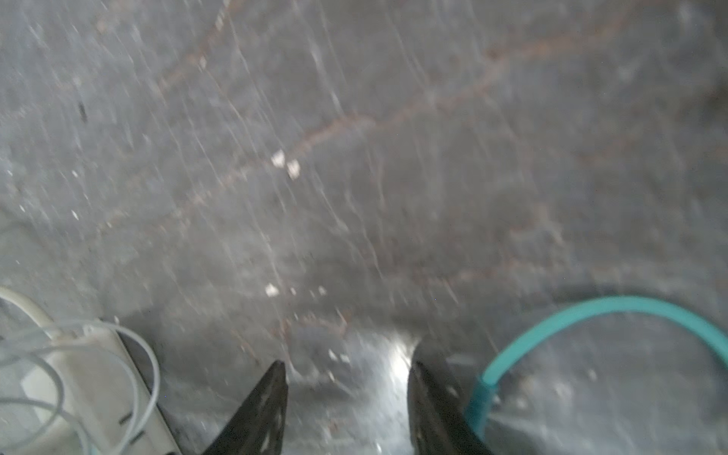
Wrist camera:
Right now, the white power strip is 16.9cm from the gripper tips.
